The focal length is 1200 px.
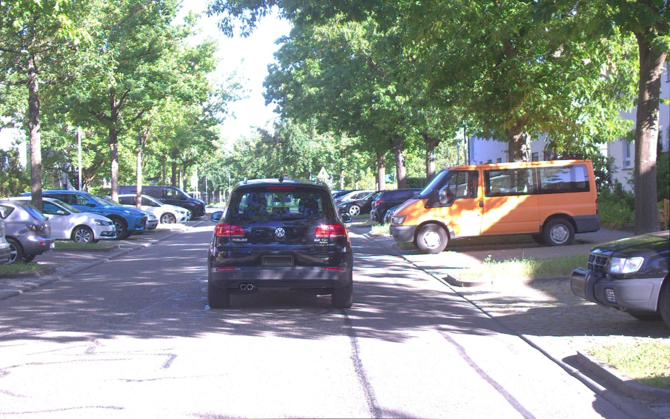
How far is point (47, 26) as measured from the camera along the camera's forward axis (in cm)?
2917

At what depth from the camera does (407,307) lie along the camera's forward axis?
15205 mm

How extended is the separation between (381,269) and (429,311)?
7051 millimetres

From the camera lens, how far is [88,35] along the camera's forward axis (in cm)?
2871

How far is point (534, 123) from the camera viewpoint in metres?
30.4

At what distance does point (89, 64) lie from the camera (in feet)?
95.6

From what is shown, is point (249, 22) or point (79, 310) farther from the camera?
point (249, 22)

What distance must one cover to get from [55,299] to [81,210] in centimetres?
1844

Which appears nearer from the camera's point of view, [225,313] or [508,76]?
[225,313]

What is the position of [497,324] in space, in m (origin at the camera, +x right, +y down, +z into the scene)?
(1.85, 1.33, 13.47)

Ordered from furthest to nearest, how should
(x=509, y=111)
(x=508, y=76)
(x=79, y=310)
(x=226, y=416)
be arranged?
(x=508, y=76) > (x=509, y=111) > (x=79, y=310) > (x=226, y=416)

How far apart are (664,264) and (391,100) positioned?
3876cm

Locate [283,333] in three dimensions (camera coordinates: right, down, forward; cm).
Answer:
(-51, 132, 1240)

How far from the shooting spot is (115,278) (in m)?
21.2

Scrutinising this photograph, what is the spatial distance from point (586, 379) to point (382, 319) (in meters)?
4.27

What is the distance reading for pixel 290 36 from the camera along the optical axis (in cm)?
6131

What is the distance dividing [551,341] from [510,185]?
51.6 ft

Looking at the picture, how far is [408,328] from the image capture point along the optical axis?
1296 cm

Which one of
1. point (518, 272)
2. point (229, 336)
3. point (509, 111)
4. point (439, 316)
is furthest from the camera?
point (509, 111)

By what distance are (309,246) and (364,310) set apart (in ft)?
4.26

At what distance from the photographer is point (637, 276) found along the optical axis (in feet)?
38.1

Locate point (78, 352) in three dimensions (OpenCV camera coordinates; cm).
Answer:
(-240, 138, 1128)

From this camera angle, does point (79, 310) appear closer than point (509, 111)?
Yes
